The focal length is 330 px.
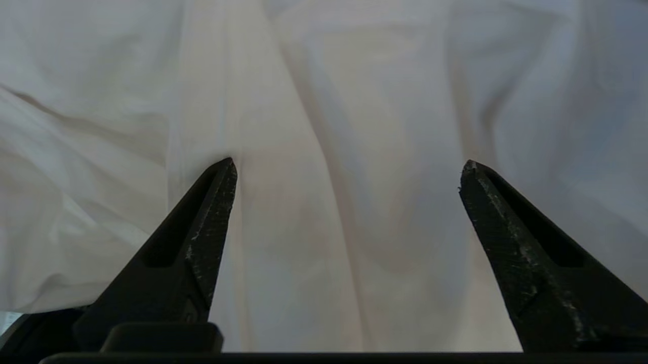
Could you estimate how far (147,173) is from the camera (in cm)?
23.7

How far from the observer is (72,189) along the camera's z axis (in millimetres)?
234

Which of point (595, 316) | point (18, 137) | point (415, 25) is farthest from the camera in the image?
point (18, 137)

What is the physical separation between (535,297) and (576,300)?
0.011m

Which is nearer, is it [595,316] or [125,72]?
[595,316]

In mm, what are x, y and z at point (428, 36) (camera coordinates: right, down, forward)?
(51, -72, 160)

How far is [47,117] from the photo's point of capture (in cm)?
21.8

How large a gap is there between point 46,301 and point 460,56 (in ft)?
1.243

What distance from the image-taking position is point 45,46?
194mm

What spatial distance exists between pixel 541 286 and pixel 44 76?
27.7 centimetres

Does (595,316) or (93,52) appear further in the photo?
(93,52)

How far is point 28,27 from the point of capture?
7.46 inches

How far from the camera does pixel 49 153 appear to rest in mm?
228

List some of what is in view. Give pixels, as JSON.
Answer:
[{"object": "duvet cloth", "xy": [324, 100]}]

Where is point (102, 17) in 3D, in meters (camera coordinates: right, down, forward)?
(-0.125, -0.093, 0.181)

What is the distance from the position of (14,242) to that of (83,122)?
0.406ft

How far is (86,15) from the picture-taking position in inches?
7.16

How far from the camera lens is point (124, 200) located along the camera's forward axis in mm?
239
